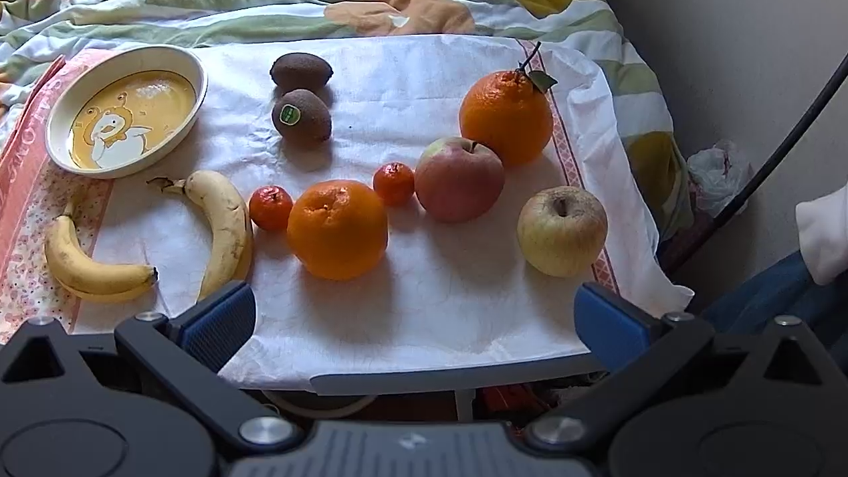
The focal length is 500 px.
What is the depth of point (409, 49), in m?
0.59
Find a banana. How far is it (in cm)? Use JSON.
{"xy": [85, 277], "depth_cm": 35.1}
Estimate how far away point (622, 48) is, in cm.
84.3
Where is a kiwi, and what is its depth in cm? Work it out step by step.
Pixel: (301, 117)
Opposite edges: (285, 94), (318, 142)
Apparent size = sqrt((318 - 285)^2 + (142 - 94)^2) = 58 px
Physical size ≈ 5.7 cm
Distance = focal length * physical size / apparent size = 500 * 5.7 / 58 = 49.1 cm
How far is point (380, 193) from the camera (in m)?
0.43
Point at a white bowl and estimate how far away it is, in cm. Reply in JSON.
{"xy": [174, 59], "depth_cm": 53.5}
